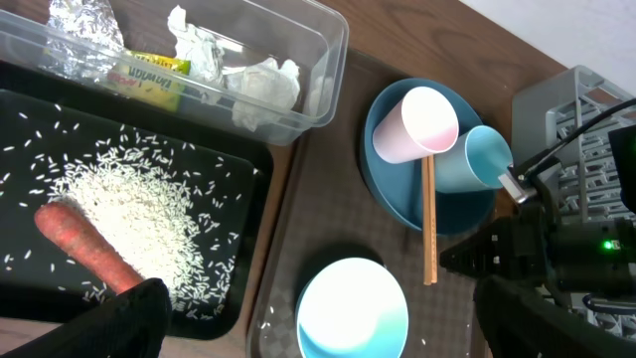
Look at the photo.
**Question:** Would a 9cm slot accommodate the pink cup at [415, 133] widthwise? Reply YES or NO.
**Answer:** YES.

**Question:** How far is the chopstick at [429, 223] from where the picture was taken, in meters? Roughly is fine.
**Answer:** 0.37m.

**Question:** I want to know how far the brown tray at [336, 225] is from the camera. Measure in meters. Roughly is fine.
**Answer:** 0.38m.

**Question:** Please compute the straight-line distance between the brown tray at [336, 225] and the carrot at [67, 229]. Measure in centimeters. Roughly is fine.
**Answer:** 25cm.

